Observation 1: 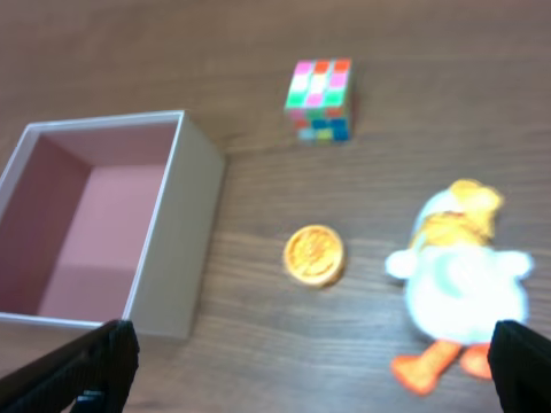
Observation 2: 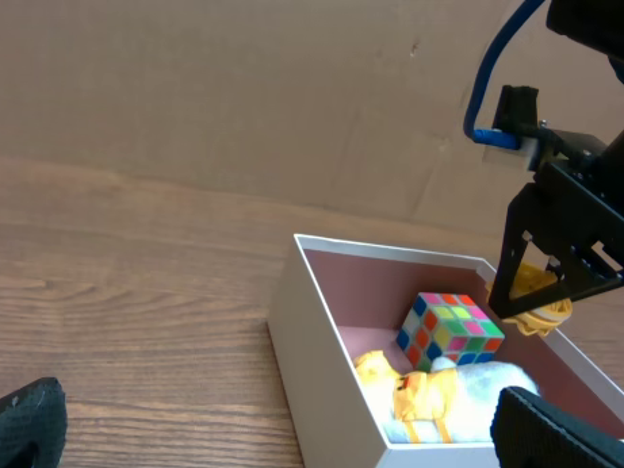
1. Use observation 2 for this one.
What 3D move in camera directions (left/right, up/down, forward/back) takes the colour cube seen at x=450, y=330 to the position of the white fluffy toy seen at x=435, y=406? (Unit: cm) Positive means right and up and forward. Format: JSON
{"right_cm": -3.9, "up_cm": -3.3, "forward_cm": -7.9}
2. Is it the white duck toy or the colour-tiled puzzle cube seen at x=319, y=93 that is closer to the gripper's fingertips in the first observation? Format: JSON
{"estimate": "white duck toy"}
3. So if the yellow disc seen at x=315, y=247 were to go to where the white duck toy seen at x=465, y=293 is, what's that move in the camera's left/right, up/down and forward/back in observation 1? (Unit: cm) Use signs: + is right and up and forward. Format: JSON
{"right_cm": 9.0, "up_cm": -1.7, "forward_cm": -9.9}
